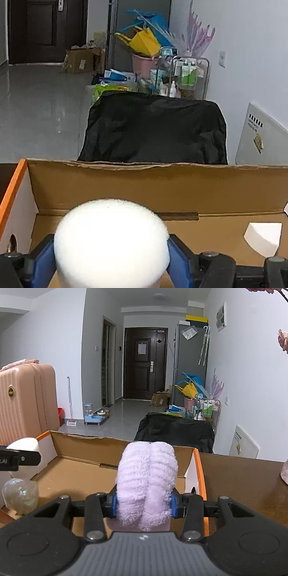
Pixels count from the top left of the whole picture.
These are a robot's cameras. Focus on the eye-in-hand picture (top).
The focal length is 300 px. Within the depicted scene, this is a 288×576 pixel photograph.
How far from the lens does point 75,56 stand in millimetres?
3884

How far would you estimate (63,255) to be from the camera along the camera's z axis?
0.116 m

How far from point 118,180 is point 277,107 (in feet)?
3.594

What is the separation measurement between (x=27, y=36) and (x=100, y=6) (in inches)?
46.35

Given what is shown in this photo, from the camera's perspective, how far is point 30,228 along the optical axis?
0.905 feet

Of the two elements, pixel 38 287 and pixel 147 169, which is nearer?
pixel 38 287

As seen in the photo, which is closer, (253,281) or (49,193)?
(253,281)

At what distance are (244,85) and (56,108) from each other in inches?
73.80

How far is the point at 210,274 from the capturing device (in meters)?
0.090

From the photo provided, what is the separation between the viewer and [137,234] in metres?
0.125

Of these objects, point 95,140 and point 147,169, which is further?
point 95,140

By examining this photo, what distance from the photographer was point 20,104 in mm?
2801

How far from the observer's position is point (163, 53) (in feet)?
7.003

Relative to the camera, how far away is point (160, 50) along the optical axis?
6.976ft

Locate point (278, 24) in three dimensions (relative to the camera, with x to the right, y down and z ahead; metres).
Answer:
(0.597, -0.528, 1.161)

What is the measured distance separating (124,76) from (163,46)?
685 mm

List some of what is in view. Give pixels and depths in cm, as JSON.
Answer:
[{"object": "open cardboard box", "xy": [155, 188], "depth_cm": 31.7}, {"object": "small white wedge sponge", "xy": [262, 236], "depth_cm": 29.1}, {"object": "round white sponge", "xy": [110, 252], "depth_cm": 11.7}]

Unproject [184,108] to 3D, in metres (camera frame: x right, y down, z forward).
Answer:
(0.146, -0.129, 1.088)
